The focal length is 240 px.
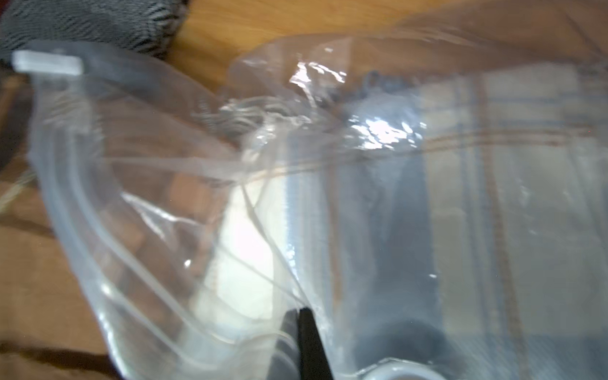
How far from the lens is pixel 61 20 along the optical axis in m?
0.29

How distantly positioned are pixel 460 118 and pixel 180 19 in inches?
13.87

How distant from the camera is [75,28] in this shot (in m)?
0.28

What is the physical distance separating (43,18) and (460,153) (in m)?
0.49

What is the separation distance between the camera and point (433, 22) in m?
0.29

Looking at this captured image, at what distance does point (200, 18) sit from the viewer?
31.5 cm

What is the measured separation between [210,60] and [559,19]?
15.74 inches

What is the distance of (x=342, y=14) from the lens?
0.992 ft

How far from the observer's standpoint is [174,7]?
29.5 cm

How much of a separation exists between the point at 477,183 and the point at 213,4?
0.36m

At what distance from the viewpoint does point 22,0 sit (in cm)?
29.0

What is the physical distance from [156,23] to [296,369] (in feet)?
1.19

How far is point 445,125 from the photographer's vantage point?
0.17m

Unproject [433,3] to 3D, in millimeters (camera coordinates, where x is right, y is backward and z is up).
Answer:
(153, -297, 207)

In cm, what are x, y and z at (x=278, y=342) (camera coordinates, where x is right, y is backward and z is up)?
(-0.8, -7.8, -4.5)

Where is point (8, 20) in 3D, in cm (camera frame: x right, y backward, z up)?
(-38.8, -28.8, 20.7)

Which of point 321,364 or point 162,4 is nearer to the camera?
point 321,364

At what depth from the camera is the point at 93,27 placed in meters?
0.28

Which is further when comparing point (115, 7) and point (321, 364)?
point (115, 7)
